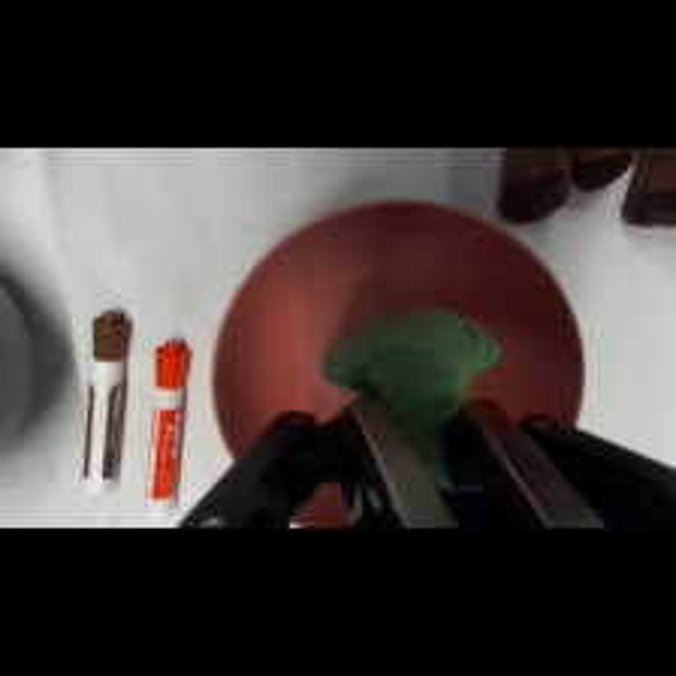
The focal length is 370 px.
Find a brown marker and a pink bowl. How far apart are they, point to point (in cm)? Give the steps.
Brown marker: at (107, 399), depth ~ 23.0 cm
Pink bowl: at (288, 318), depth ~ 21.2 cm
Gap across the image ~ 12.7 cm
Depth gap = 23.0 - 21.2 = 1.8 cm
Distance = sqrt(gap across the image**2 + depth gap**2) = sqrt(12.7**2 + 1.8**2) = 12.8 cm
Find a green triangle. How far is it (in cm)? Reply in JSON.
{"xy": [411, 360], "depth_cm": 12.7}
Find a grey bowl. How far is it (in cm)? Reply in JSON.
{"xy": [19, 369], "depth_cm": 20.5}
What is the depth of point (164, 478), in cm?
24.0
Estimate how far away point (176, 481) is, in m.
0.251
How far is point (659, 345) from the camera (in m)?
0.224
